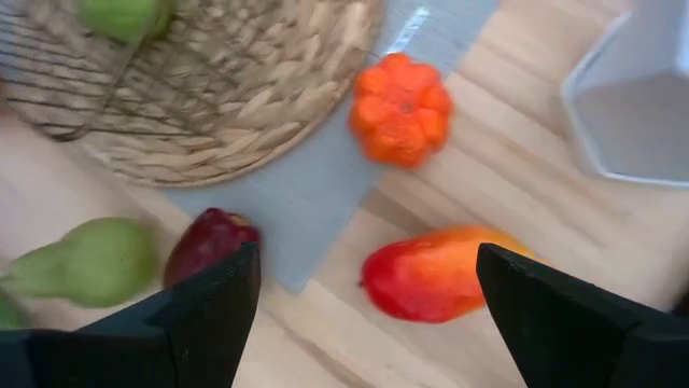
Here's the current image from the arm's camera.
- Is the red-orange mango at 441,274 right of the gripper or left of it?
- right
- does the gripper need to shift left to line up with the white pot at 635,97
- no
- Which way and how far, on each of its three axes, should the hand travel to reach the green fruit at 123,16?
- 177 millimeters to the left / 92 millimeters up / 198 millimeters forward
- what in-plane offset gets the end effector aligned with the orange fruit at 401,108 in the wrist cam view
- 29 millimeters to the right / 30 millimeters up
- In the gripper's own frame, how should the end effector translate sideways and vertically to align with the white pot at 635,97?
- 144 millimeters to the right / 41 millimeters up
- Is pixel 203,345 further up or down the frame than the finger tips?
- down
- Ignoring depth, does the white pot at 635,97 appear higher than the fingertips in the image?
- yes
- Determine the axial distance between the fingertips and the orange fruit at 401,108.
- 143 millimeters
